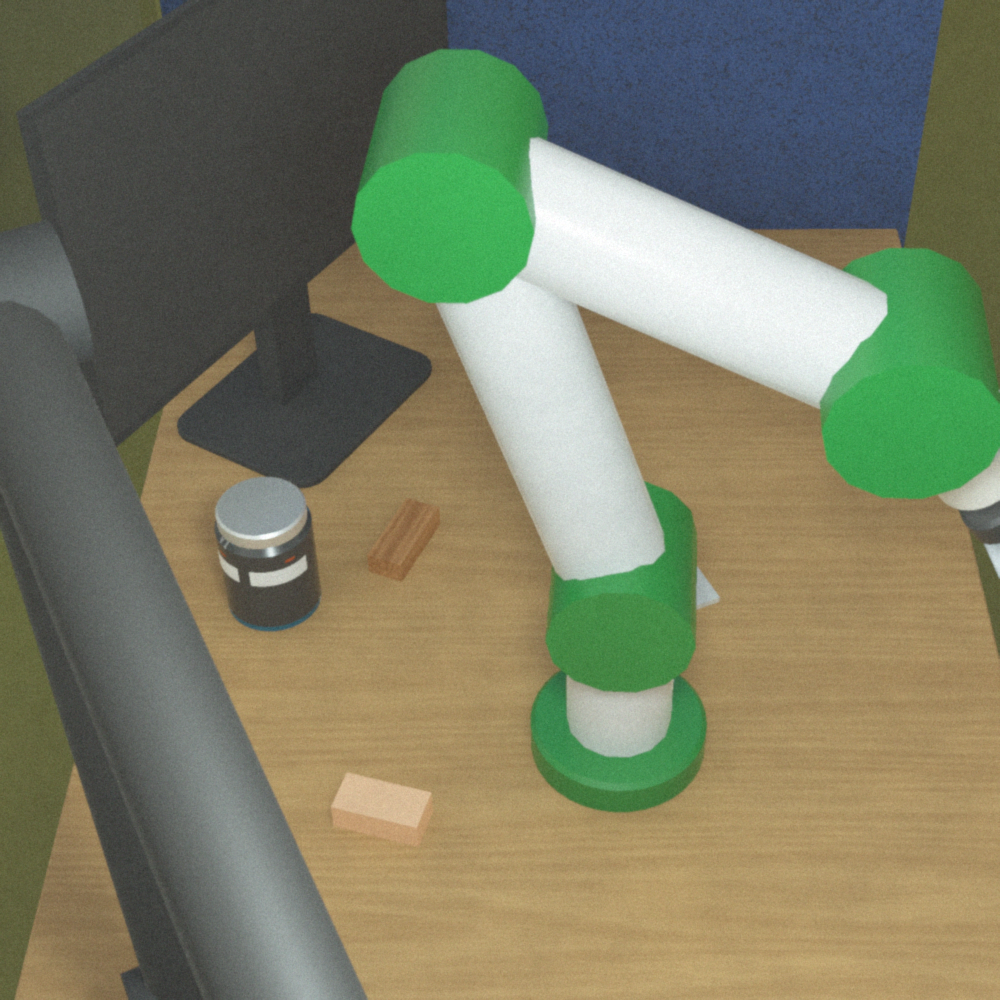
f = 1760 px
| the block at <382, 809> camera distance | 1.33 m. |
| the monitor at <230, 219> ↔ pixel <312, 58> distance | 0.16 m. |
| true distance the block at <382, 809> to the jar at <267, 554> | 0.24 m. |
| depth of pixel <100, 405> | 1.44 m. |
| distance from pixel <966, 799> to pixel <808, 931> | 0.18 m. |
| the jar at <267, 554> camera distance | 1.43 m. |
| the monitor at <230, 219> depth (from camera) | 1.50 m. |
